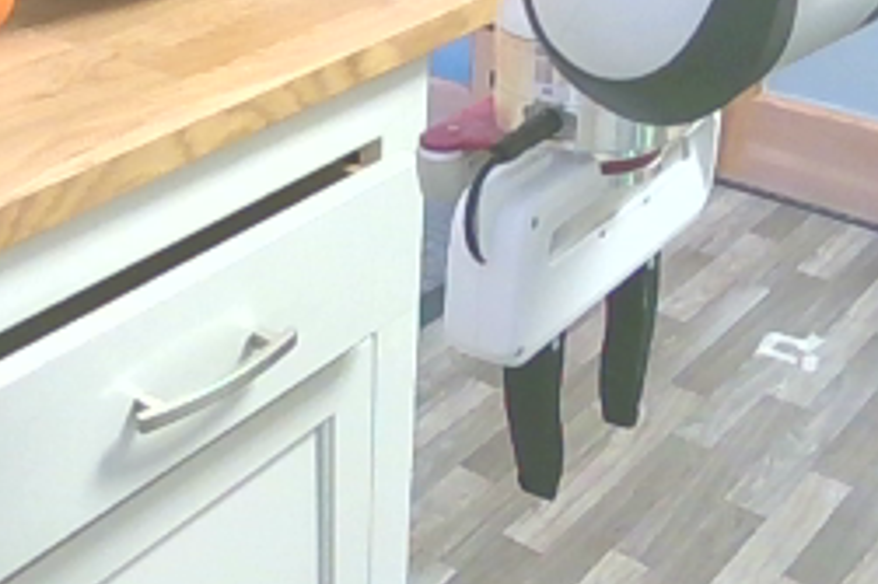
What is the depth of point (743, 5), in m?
0.42
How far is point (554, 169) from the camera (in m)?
0.57
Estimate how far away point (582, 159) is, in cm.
58.2
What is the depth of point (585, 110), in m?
0.57
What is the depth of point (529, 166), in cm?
57.2
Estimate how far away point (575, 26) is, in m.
0.45
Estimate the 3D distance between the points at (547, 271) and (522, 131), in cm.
6.0
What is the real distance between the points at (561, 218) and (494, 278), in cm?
4.7
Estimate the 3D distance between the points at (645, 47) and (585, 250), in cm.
17.8
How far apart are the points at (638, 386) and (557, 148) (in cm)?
17.3
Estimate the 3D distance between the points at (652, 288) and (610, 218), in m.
0.09
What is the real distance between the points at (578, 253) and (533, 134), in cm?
6.2
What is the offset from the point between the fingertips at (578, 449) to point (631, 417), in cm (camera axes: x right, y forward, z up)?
3.0, 1.3, 1.4
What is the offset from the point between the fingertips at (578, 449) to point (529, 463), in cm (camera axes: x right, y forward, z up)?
-3.0, -3.0, -0.3
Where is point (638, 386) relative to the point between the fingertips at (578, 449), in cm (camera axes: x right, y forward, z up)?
3.2, 1.0, 3.1
